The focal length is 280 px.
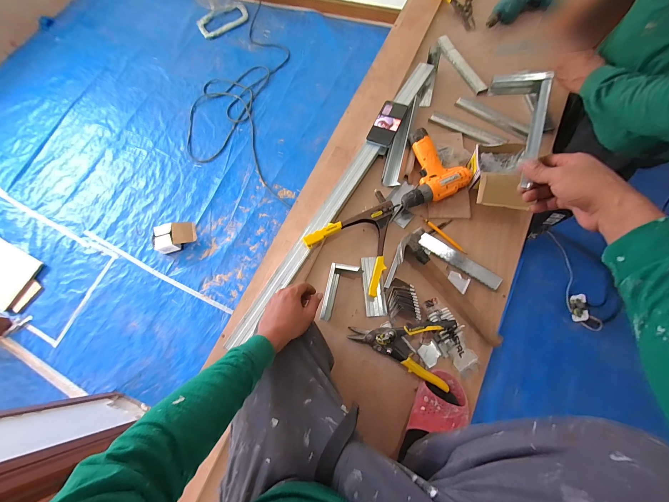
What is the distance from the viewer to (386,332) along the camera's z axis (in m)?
0.646

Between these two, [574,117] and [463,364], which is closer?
[463,364]

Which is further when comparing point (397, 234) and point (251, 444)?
point (397, 234)

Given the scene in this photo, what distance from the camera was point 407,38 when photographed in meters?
0.967

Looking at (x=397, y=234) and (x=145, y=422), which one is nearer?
(x=145, y=422)

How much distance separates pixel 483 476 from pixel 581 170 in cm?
35.4

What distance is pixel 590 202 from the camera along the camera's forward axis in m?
0.335

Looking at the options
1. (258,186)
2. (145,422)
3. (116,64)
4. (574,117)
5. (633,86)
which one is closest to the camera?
(145,422)

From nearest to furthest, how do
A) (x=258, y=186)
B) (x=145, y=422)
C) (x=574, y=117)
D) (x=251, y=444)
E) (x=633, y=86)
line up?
(x=145, y=422) < (x=251, y=444) < (x=633, y=86) < (x=574, y=117) < (x=258, y=186)

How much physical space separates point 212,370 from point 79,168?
7.382 ft

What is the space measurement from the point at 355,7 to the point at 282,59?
0.681m

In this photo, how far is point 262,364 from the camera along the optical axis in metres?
0.453

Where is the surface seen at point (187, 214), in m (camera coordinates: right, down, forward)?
(-0.888, -0.219, 1.706)

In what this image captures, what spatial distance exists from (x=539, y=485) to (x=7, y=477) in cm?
124.0

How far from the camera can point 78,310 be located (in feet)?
5.137

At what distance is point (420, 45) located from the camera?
0.956m

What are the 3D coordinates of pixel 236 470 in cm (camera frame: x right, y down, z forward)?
(-15.8, 35.4, 45.6)

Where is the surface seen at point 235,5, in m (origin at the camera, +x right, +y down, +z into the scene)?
(-0.749, -1.865, 2.142)

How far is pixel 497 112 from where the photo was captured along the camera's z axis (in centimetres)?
84.4

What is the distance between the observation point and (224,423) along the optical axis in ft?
1.259

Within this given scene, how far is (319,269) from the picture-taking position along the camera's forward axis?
2.426 feet

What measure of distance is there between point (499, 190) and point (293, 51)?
196.5cm

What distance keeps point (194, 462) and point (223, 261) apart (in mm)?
1328
